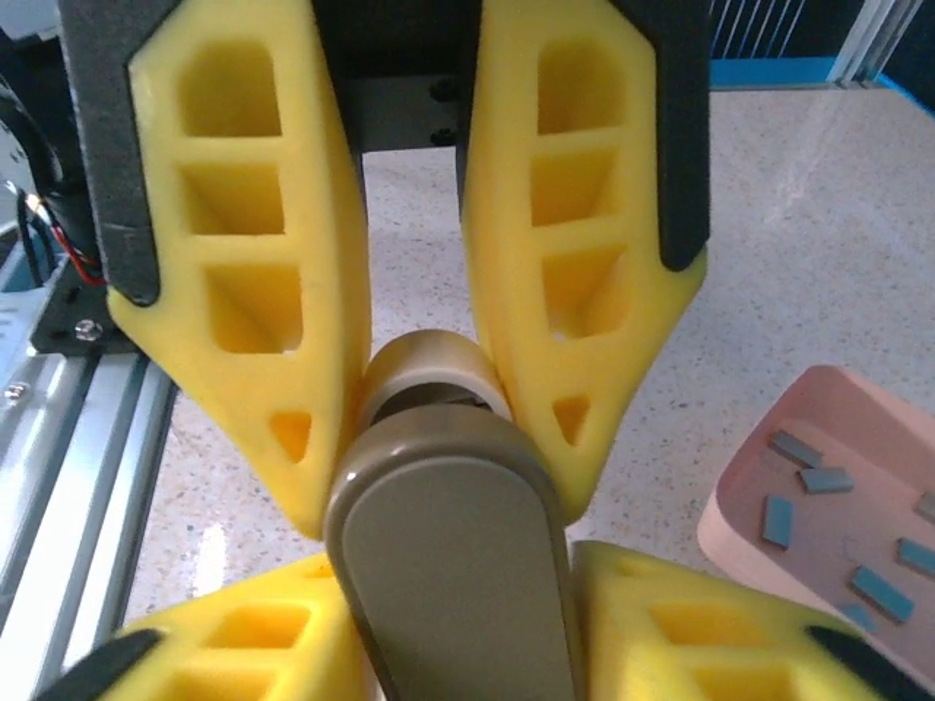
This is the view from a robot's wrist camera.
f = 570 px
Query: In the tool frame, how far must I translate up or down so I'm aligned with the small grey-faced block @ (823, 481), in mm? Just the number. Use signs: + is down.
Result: 123
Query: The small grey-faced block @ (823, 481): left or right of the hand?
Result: right
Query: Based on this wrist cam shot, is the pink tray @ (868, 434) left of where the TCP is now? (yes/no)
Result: No.
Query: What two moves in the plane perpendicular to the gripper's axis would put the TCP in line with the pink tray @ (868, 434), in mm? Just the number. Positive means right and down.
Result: (218, 105)
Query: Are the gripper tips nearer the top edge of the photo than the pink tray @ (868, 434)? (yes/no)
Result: No.
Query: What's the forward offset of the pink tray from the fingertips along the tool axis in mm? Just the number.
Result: 194
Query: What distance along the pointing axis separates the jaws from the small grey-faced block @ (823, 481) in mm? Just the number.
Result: 177
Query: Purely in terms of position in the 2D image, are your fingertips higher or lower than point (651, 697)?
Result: Higher.
